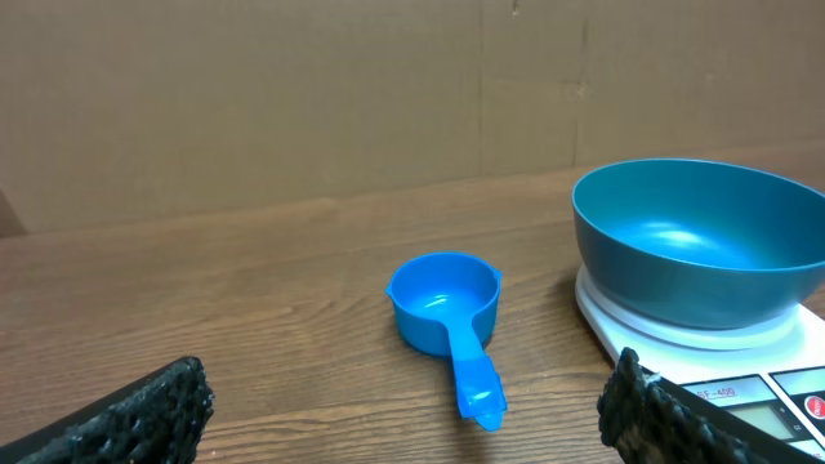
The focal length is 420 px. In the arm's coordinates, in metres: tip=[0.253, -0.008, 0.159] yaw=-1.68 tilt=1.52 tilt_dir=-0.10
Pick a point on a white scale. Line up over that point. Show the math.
White scale: pixel (752, 367)
Where the gripper would land: below the image
Error right in the image ~ 0.207 m
Error up in the image ~ 0.125 m
Image right, in the arm's axes = (cos(yaw), sin(yaw)) = (cos(-1.68), sin(-1.68)) = (-0.109, -0.994)
Image up, in the arm's axes = (-sin(yaw), cos(yaw)) = (0.994, -0.109)
Move = error right * image right + error up * image up = 0.207 * (-0.109, -0.994) + 0.125 * (0.994, -0.109) = (0.102, -0.219) m
Target = tip + move = (0.253, -0.008) + (0.102, -0.219) = (0.355, -0.227) m
Distance to move = sqrt(0.102**2 + (-0.219)**2) = 0.242 m
Lined up to begin with (within 0.02 m)? 0.242 >= 0.02, so no
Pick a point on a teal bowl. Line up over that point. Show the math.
Teal bowl: pixel (700, 231)
Where the gripper would land: below the image
Error right in the image ~ 0.237 m
Error up in the image ~ 0.247 m
Image right, in the arm's axes = (cos(yaw), sin(yaw)) = (cos(-1.68), sin(-1.68)) = (-0.109, -0.994)
Image up, in the arm's axes = (-sin(yaw), cos(yaw)) = (0.994, -0.109)
Move = error right * image right + error up * image up = 0.237 * (-0.109, -0.994) + 0.247 * (0.994, -0.109) = (0.220, -0.263) m
Target = tip + move = (0.253, -0.008) + (0.220, -0.263) = (0.473, -0.271) m
Distance to move = sqrt(0.220**2 + (-0.263)**2) = 0.343 m
Lined up to begin with (within 0.02 m)? 0.343 >= 0.02, so no
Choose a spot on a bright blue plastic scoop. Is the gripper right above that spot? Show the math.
Bright blue plastic scoop: pixel (445, 285)
Where the gripper would land: below the image
Error right in the image ~ 0.016 m
Error up in the image ~ 0.234 m
Image right, in the arm's axes = (cos(yaw), sin(yaw)) = (cos(-1.68), sin(-1.68)) = (-0.109, -0.994)
Image up, in the arm's axes = (-sin(yaw), cos(yaw)) = (0.994, -0.109)
Move = error right * image right + error up * image up = 0.016 * (-0.109, -0.994) + 0.234 * (0.994, -0.109) = (0.231, -0.041) m
Target = tip + move = (0.253, -0.008) + (0.231, -0.041) = (0.484, -0.049) m
Distance to move = sqrt(0.231**2 + (-0.041)**2) = 0.235 m
Lined up (within 0.02 m)? 0.235 >= 0.02, so no
